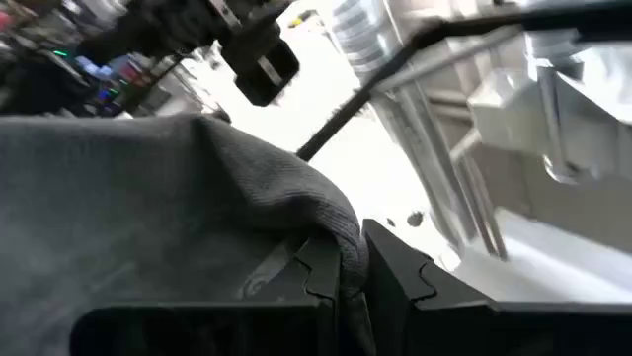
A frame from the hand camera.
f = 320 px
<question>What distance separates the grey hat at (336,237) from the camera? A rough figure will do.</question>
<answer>Approximately 9 cm.</answer>
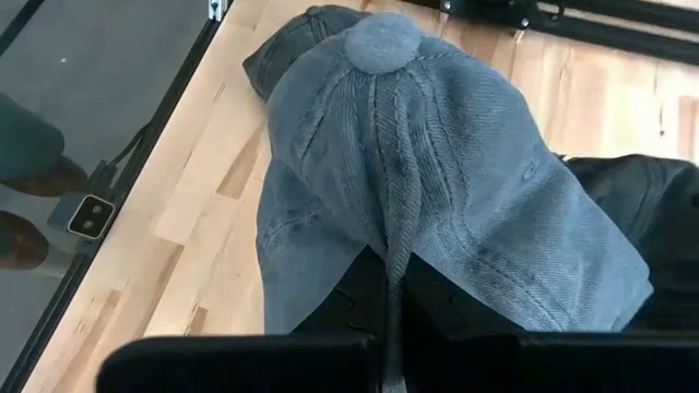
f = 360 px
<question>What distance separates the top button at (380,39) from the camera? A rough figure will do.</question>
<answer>Approximately 11 cm.</answer>
